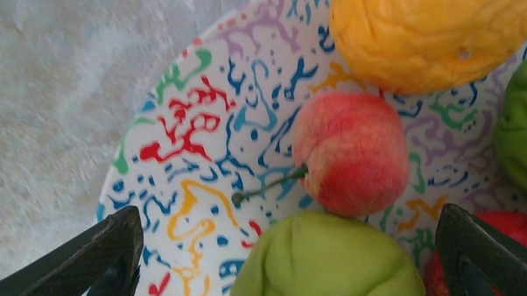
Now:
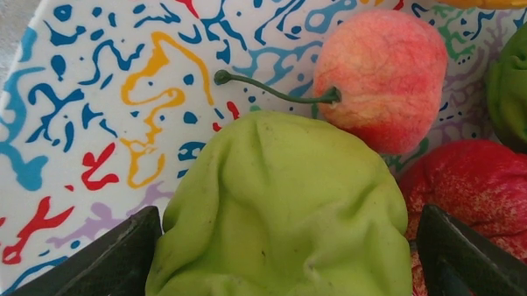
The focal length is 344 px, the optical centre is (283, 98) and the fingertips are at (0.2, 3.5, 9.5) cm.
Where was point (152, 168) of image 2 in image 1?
[201, 288]
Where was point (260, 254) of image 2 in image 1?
out of view
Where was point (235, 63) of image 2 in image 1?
[248, 188]
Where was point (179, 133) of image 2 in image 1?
[216, 255]
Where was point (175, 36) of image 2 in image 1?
[198, 179]
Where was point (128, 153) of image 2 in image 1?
[180, 279]
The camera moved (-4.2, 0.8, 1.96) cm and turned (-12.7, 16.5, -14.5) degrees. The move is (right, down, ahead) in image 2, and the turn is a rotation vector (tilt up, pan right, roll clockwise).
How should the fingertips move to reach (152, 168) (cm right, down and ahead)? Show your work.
Match in image 1: (201, 288)
Lens distortion: small
Without the rotation = (201, 288) rotated by (12.7, -16.5, 14.5) degrees = (59, 177)
Parallax in x = 59 - 152 = -93 px
Pixels from centre = 59 - 283 = -224 px
Depth = (focal length * move right - pixels from centre * move ahead) / parallax = (344 * (-4.2) - (-224) * 1.96) / (-93) = (-1444.8 - (-439.04)) / (-93) = -1005.76 / (-93) = 10.8 cm
Right of the camera = (x - centre x) * depth / focal length = (152 - 283) * 10.8 / 344 = -4.1 cm
Down from the camera = (y - centre y) * depth / focal length = (168 - 98) * 10.8 / 344 = 2.2 cm
From the fingertips = (right, down, depth) - fingertips = (-4.1, 2.2, 10.8) - (0.2, 3.5, 9.5) = (-4.3, -1.3, 1.3) cm
Would closing now pinch that exact spot? no
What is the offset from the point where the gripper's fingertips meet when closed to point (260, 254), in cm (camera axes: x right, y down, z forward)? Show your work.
Match in image 1: out of view, so can't triangulate
Depth by eye ~ 6.9 cm
Right of the camera = (x - centre x) * depth / focal length = (260 - 283) * 6.9 / 344 = -0.5 cm
Down from the camera = (y - centre y) * depth / focal length = (254 - 98) * 6.9 / 344 = 3.1 cm
From the fingertips = (right, down, depth) - fingertips = (-0.5, 3.1, 6.9) - (0.2, 3.5, 9.5) = (-0.7, -0.4, -2.6) cm
Would closing now pinch that exact spot? maybe
